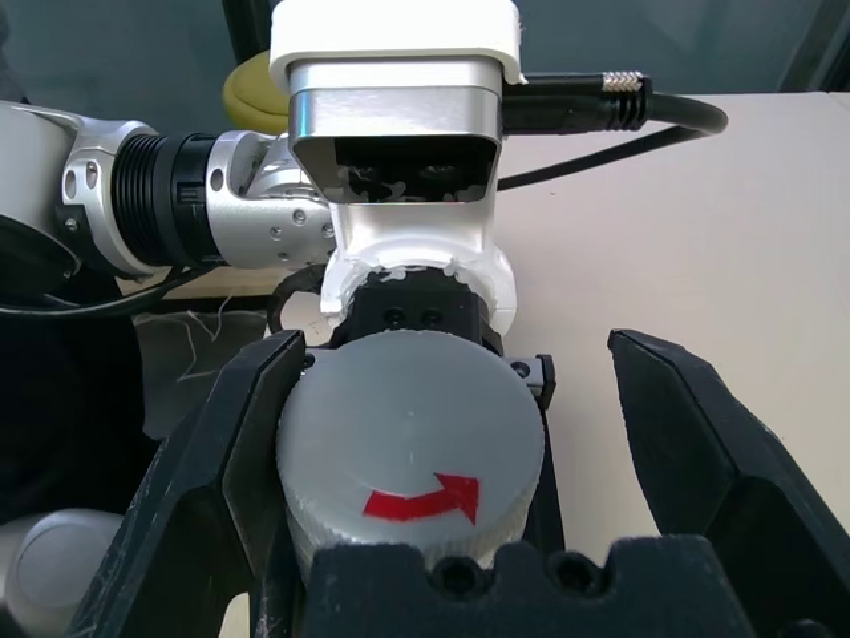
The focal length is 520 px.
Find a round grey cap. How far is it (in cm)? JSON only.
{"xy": [412, 432], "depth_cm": 9.9}
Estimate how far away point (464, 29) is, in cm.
11.4
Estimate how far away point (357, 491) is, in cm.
9.1
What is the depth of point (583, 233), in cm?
44.7
